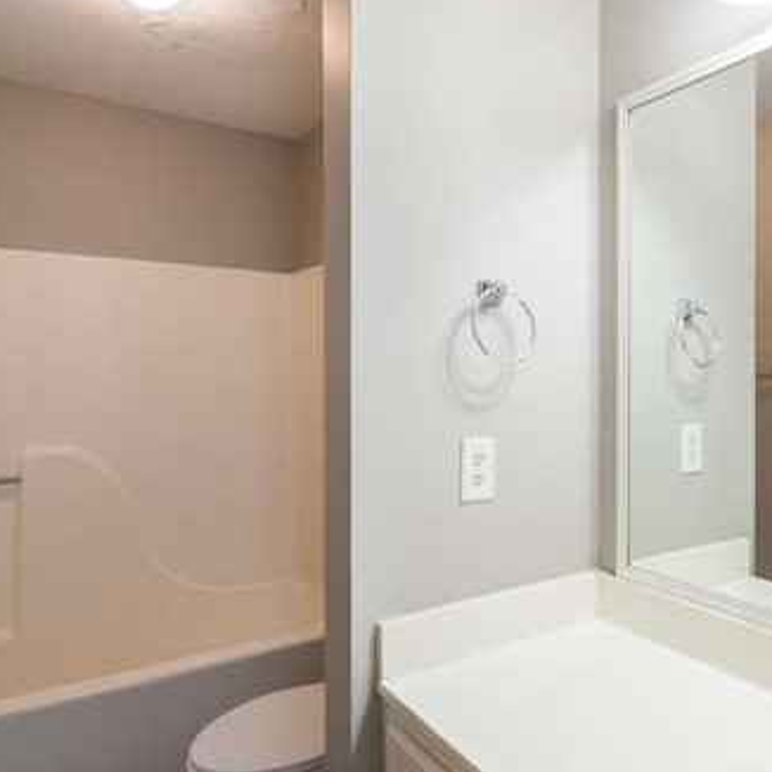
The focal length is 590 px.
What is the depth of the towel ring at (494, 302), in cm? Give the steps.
Endpoints: (503, 282), (504, 365)
Real size ~ 17.2 cm
Apparent size = sqrt((504 - 503)**2 + (365 - 282)**2) = 83 px
Depth = focal length * real size / apparent size = 590 * 17.2 / 83 = 122.3 cm
